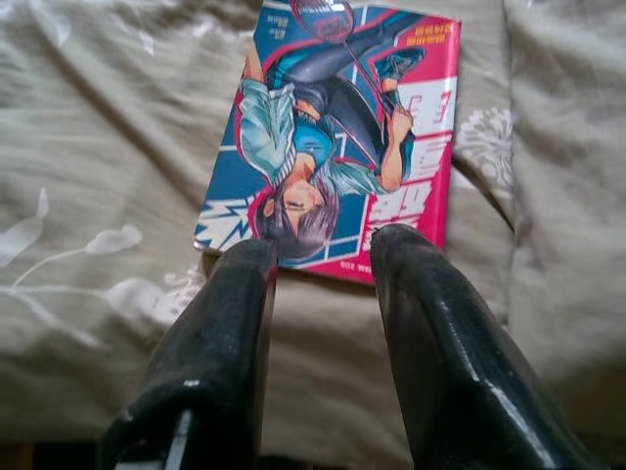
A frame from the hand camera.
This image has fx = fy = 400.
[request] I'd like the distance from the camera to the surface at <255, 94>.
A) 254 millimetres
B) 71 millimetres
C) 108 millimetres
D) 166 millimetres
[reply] A
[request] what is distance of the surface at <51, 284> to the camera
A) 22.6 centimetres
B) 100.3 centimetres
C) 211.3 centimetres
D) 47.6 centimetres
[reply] A
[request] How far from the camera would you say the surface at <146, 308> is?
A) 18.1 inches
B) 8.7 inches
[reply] B
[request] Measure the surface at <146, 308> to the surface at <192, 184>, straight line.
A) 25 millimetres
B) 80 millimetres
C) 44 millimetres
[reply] B
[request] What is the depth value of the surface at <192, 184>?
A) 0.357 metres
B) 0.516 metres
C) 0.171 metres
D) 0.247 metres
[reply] D
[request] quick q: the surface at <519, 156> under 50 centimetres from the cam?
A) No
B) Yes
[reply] B
